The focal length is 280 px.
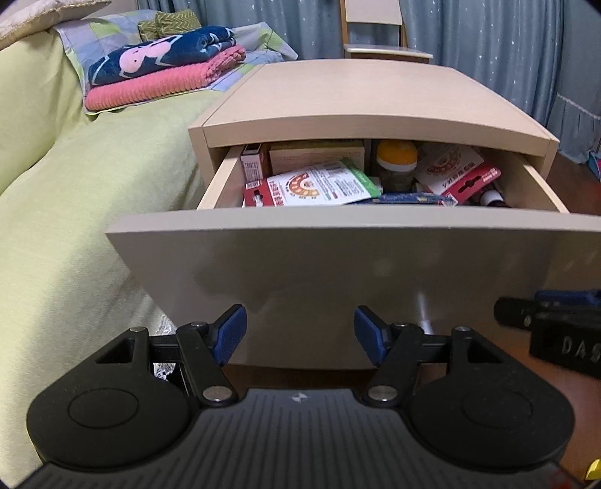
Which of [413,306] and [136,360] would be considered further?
[413,306]

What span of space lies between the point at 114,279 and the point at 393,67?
56.3cm

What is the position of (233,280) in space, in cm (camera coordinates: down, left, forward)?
(1.9, 3.9, 15.8)

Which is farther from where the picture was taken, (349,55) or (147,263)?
(349,55)

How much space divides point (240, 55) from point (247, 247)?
105.6 cm

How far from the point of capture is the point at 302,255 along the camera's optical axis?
142 millimetres

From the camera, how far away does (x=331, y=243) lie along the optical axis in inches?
5.34

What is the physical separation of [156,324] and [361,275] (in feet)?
1.237

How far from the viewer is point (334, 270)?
0.483 ft

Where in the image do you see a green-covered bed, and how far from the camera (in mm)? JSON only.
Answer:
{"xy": [75, 181], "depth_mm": 386}

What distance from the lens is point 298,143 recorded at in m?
0.293

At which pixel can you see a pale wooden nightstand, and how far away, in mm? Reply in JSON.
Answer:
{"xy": [357, 94], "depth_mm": 301}

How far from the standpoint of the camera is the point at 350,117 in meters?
0.256

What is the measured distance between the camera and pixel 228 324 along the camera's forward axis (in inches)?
4.42

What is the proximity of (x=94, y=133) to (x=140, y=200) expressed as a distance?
1.401ft

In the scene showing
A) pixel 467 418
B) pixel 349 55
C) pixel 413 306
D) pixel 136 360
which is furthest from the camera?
pixel 349 55

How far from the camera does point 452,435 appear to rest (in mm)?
44

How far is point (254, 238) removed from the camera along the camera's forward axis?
13.7cm

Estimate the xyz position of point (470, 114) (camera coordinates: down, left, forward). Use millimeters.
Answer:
(-148, -189, 259)
